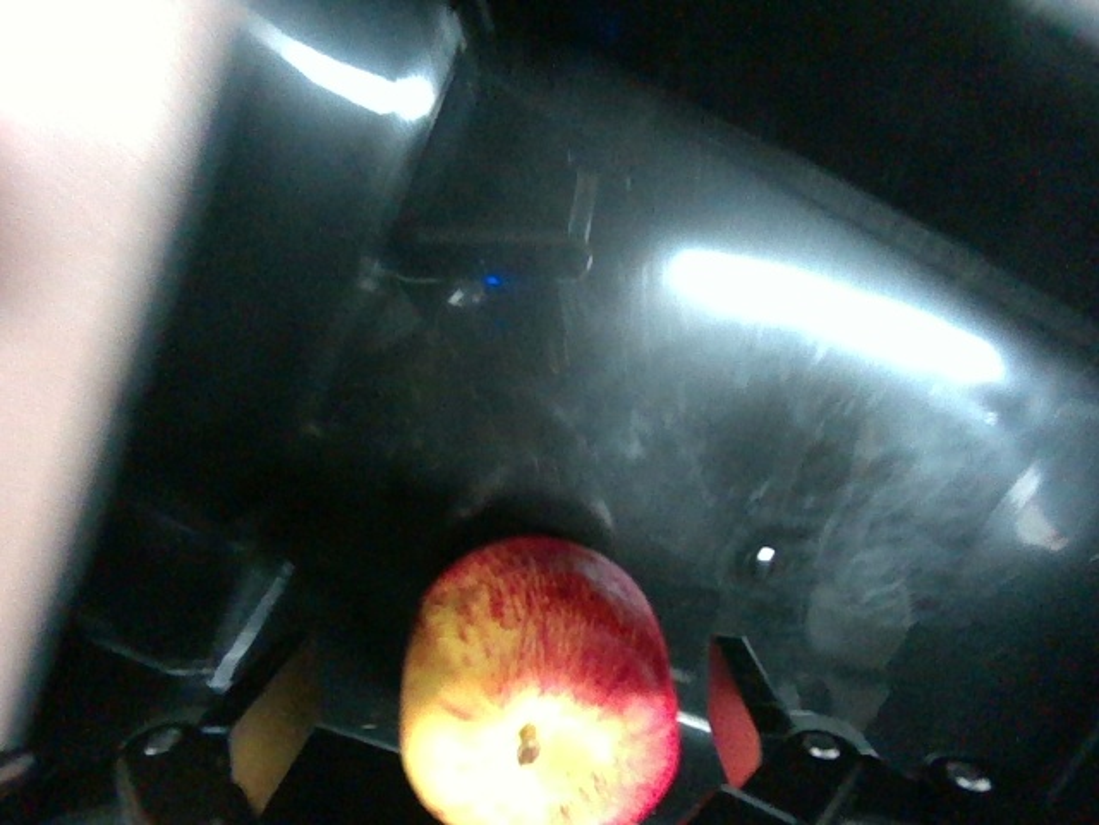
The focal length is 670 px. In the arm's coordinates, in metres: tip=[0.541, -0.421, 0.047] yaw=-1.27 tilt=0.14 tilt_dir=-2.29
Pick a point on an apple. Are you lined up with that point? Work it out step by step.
Apple: at (540, 705)
Going straight down, the gripper lands at: (513, 671)
Offset right in the picture ≈ 0.007 m
Offset up in the picture ≈ 0.004 m
Picture right, in the arm's axes = (cos(yaw), sin(yaw)) = (cos(-1.27), sin(-1.27)) = (0.296, -0.955)
Picture up, in the arm's axes = (-sin(yaw), cos(yaw)) = (0.955, 0.296)
Move = offset right × picture right + offset up × picture up = 0.007 × (0.296, -0.955) + 0.004 × (0.955, 0.296) = (0.006, -0.006) m
Target = tip + move = (0.541, -0.421) + (0.006, -0.006) = (0.547, -0.427) m
Distance to move = √(0.006² + (-0.006)²) = 0.008 m
Lined up (within 0.02 m)? 0.008 < 0.02, so yes
